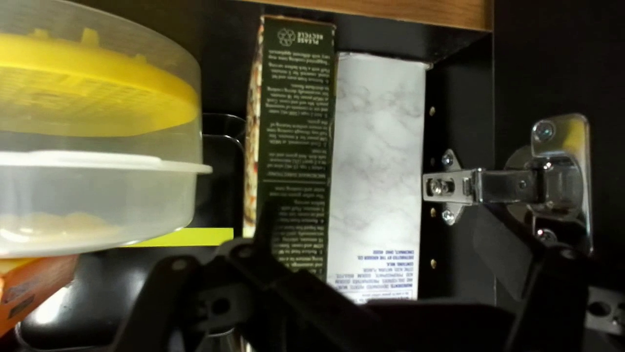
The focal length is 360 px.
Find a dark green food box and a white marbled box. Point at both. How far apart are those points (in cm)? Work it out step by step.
Dark green food box: at (298, 142), depth ≈ 16.8 cm
White marbled box: at (379, 146), depth ≈ 20.3 cm
Offset in the image plane ≈ 4.5 cm
Depth offset = 20.3 - 16.8 = 3.5 cm
Total distance = sqrt(offset in the image plane^2 + depth offset^2) = sqrt(4.5^2 + 3.5^2) = 5.7 cm
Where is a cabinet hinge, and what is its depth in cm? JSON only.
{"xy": [449, 187], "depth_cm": 17.8}
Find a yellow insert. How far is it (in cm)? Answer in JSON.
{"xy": [97, 98], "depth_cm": 16.7}
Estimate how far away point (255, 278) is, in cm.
10.1
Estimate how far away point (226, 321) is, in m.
0.12
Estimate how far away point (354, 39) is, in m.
0.19
